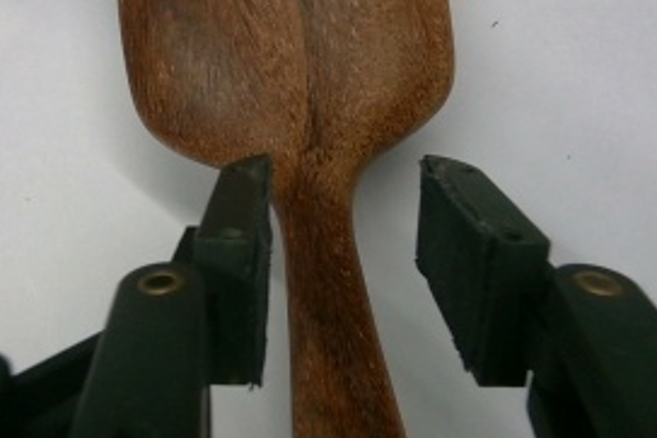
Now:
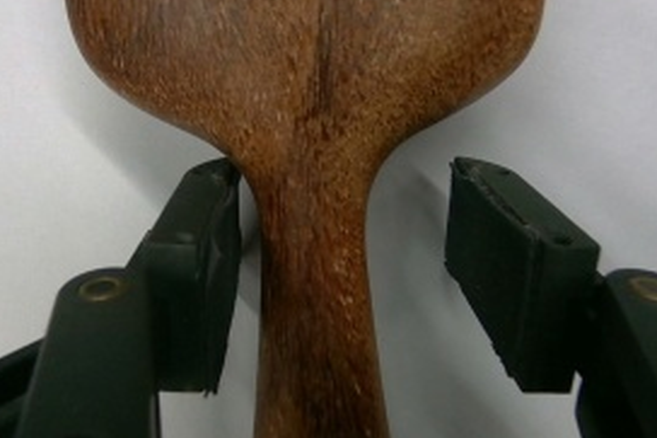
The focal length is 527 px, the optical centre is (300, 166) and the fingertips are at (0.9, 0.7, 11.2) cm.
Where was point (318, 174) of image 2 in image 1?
[317, 188]
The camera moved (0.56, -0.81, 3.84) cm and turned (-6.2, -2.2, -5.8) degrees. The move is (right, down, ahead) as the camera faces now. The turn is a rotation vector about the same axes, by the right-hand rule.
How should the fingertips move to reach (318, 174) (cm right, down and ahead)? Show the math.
In image 1: (317, 188)
Lens distortion: small
Without the rotation = (317, 188) rotated by (6.2, 2.2, 5.8) degrees = (338, 134)
Parallax in y = 134 − 174 = -40 px
Pixels from centre = 134 − 166 = -32 px
Depth = (focal length × move down − pixels from centre × move ahead) / parallax = (527 × (-0.81) − (-32) × 3.84) / (-40) = (-426.87 − (-122.88)) / (-40) = -303.99 / (-40) = 7.6 cm
Right of the camera = (x − centre x) × depth / focal length = (318 − 300) × 7.6 / 527 = 0.3 cm
Down from the camera = (y − centre y) × depth / focal length = (174 − 166) × 7.6 / 527 = 0.1 cm
Offset = (right, down, depth) − fingertips = (0.3, 0.1, 7.6) − (0.9, 0.7, 11.2) = (-0.6, -0.6, -3.6) cm
Between the fingers? maybe
